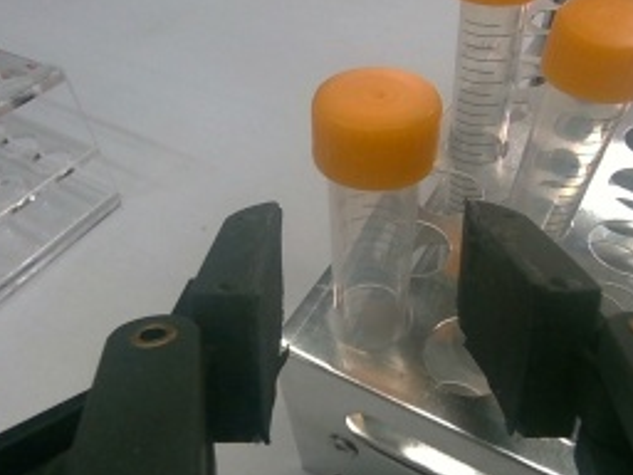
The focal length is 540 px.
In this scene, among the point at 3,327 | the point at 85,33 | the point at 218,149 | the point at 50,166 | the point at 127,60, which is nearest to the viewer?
the point at 3,327

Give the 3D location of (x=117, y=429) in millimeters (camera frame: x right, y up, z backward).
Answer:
(-21, -20, -56)

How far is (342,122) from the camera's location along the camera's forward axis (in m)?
0.08

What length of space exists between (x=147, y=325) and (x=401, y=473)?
86mm

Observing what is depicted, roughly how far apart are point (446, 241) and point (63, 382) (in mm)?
152

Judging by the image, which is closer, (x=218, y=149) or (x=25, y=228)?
(x=25, y=228)

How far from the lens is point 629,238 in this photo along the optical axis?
0.13 meters

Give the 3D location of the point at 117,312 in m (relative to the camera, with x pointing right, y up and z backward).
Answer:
(-0.081, -0.031, -0.221)

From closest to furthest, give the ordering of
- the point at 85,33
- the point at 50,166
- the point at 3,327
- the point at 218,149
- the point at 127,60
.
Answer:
the point at 3,327 < the point at 50,166 < the point at 218,149 < the point at 127,60 < the point at 85,33

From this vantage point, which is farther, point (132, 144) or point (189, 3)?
point (189, 3)

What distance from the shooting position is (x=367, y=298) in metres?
0.11

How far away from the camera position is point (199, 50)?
0.37 m

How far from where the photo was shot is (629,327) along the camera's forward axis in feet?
0.23

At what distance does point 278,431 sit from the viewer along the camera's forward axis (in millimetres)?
181

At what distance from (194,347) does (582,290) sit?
0.05 meters

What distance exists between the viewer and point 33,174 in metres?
0.24

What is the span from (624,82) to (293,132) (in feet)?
0.72

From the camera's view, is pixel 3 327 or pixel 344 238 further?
pixel 3 327

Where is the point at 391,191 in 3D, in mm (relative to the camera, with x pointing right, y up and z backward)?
(12, 7, -87)

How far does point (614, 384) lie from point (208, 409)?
52mm

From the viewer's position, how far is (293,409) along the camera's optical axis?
139 mm

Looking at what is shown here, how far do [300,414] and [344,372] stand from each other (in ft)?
0.11

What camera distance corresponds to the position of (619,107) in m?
0.10
